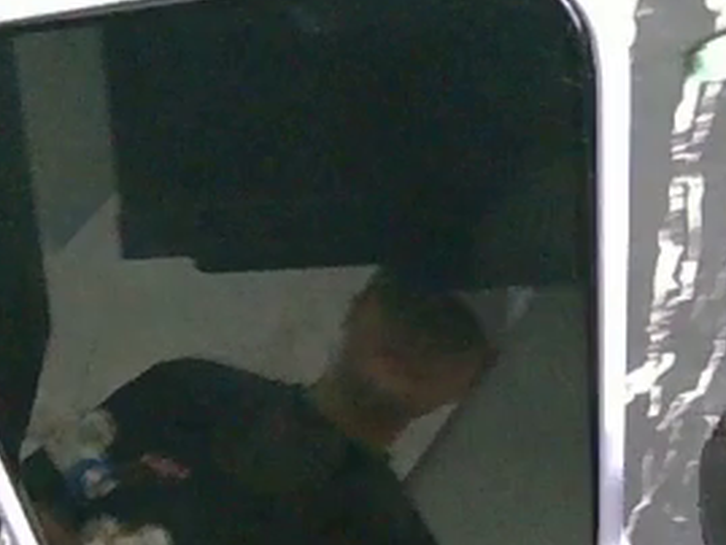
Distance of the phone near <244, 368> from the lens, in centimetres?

12.5

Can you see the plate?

no

